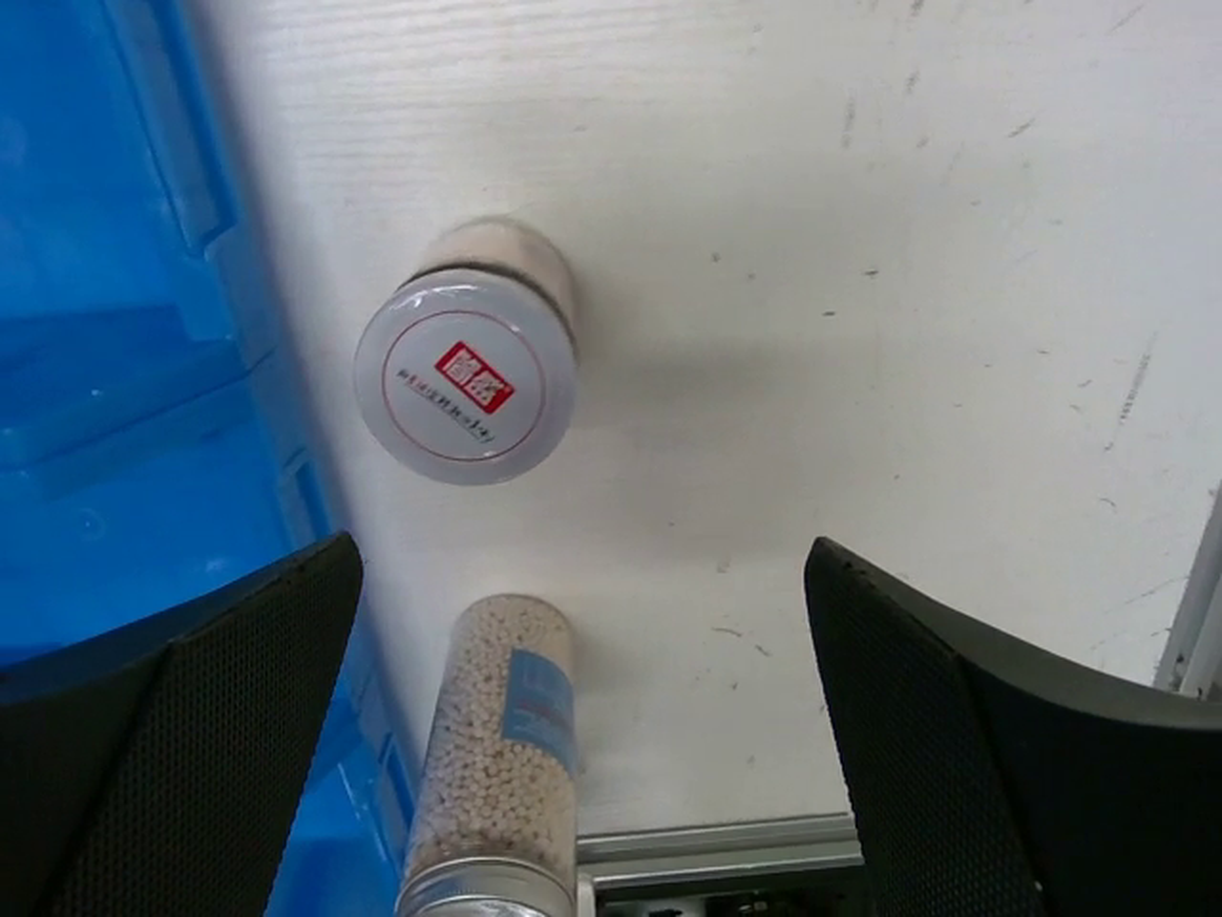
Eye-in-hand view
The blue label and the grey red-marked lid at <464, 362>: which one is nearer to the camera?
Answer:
The grey red-marked lid is nearer.
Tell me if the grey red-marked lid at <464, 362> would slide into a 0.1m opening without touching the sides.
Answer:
yep
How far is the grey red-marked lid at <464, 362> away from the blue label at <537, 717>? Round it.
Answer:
Estimated: 0.15m.
